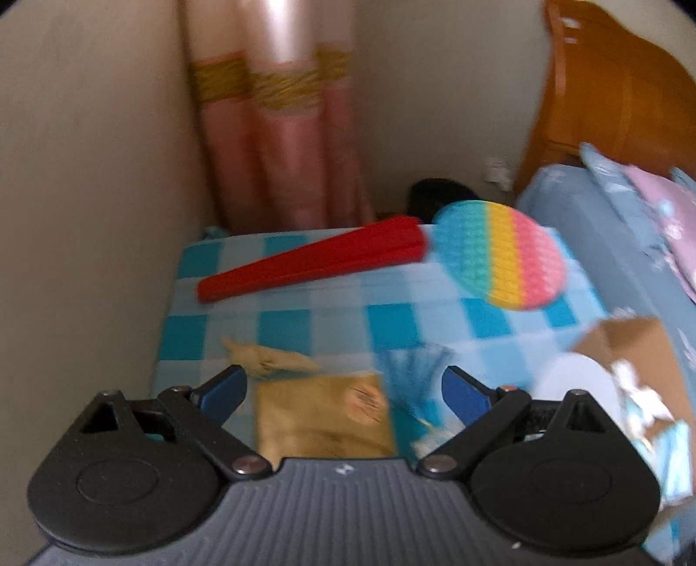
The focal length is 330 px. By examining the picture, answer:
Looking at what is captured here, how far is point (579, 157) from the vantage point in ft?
2.697

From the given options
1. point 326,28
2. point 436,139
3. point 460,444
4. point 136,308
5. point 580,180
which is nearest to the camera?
point 460,444

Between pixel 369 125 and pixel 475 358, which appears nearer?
pixel 475 358

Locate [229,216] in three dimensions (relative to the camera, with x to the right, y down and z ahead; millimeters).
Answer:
(-201, -134, 535)

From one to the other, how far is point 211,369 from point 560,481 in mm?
302

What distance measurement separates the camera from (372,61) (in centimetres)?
77.2

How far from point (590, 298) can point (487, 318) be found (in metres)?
0.190

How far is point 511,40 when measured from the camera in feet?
2.252

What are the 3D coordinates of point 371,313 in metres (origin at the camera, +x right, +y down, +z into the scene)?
(0.028, 0.022, 0.340)

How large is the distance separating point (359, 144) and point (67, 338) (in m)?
1.007

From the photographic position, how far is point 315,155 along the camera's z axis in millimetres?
416

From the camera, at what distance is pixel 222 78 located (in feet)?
1.155

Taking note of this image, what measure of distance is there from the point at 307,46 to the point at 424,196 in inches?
31.42

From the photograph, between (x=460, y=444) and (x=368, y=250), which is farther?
(x=368, y=250)

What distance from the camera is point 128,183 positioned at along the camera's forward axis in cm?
24.6

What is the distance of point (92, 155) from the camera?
0.594 feet

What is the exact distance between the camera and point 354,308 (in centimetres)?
34.2

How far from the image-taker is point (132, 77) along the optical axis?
215mm

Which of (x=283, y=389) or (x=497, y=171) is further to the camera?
(x=497, y=171)

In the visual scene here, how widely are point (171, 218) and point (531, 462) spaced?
40.8 centimetres

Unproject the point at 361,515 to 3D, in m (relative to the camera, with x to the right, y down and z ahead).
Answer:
(0.003, 0.039, 0.047)

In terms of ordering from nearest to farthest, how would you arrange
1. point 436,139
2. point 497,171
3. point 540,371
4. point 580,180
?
point 540,371 → point 580,180 → point 436,139 → point 497,171

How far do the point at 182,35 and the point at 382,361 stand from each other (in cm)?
49.4
